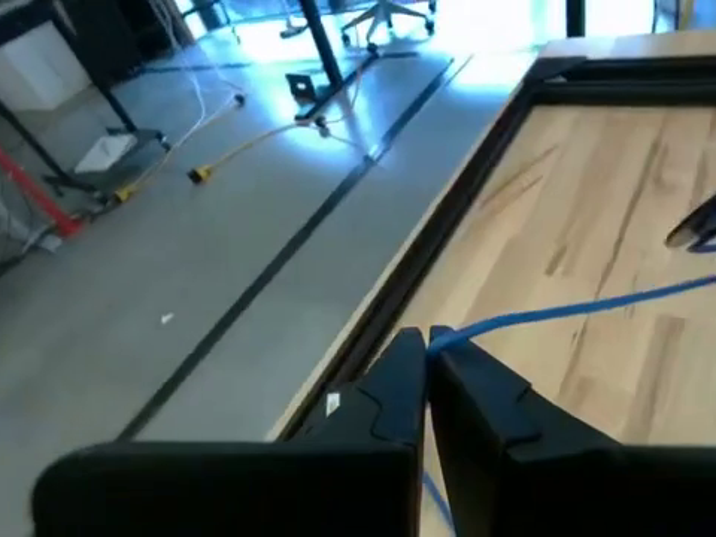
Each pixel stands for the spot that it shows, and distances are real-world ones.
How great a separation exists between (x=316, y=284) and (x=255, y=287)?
26.4cm

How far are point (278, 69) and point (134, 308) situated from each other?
224.2 cm

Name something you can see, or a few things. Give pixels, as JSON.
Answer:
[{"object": "cord", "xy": [563, 311]}]

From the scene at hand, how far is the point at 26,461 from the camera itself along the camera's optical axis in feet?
5.195

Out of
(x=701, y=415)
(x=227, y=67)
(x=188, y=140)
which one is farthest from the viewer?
(x=227, y=67)

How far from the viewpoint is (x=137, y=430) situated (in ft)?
5.016

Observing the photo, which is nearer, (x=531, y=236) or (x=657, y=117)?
(x=531, y=236)

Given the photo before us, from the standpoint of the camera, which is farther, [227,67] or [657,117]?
[227,67]

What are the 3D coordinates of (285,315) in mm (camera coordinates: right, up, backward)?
(-252, -165, -1697)

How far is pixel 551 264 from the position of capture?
0.402m

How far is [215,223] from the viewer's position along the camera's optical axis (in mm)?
2309

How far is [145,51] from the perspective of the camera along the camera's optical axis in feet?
13.508

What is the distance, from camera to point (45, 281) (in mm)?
2419

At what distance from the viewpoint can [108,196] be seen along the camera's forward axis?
2.820 m

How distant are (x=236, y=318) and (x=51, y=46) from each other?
3.192 metres

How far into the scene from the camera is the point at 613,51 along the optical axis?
57.7cm

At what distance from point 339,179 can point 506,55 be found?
124.5cm

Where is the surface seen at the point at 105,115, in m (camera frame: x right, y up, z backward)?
(-1.895, 1.146, -3.664)
